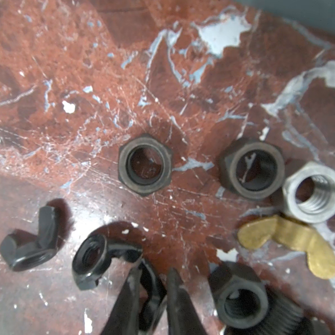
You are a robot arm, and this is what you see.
Q: Give the sideways, vertical and forward/back distances from the fingertips to the black wing nut @ (98,260).
A: left: 2.3 cm, up: 1.4 cm, back: 0.3 cm
Q: Need the left-right offset of the threaded bolt @ (283,317) wrt the fingertips.
A: right: 6.1 cm
Q: From the gripper's perspective, how far above or below its aim is the threaded bolt @ (283,317)?
A: down: 0.7 cm
